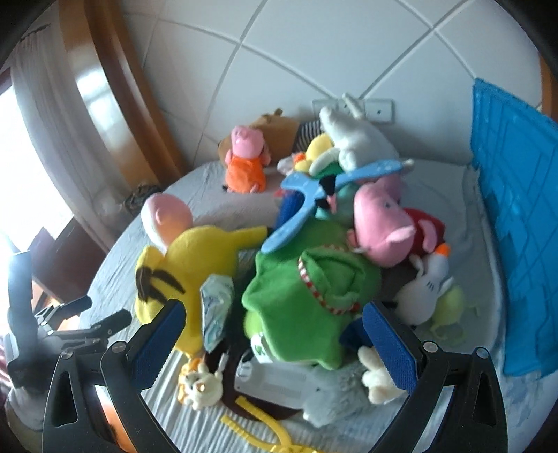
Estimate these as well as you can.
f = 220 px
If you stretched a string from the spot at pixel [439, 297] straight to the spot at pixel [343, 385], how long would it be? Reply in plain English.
About 18.1 centimetres, straight-line.

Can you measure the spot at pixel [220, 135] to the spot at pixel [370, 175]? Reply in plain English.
Roughly 69.7 centimetres in a straight line.

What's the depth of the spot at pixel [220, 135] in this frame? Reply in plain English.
The depth is 78.8 centimetres.

